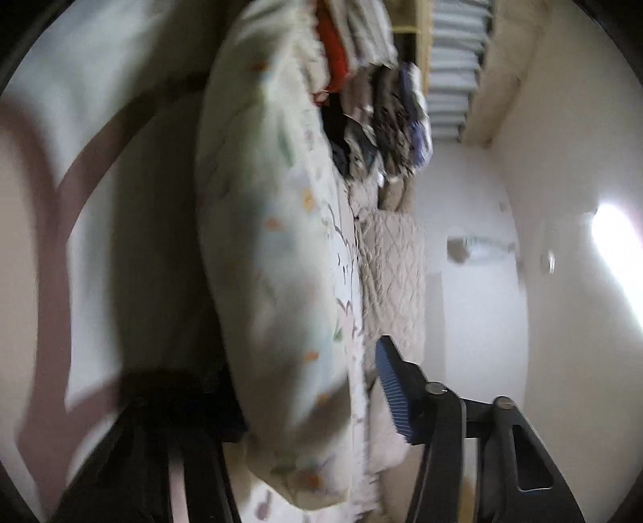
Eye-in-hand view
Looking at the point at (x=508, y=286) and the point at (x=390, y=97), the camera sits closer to the point at (x=390, y=97).
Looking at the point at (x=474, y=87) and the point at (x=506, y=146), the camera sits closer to the point at (x=474, y=87).
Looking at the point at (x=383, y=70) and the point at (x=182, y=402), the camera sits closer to the point at (x=182, y=402).
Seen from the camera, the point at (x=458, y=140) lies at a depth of 127 cm.
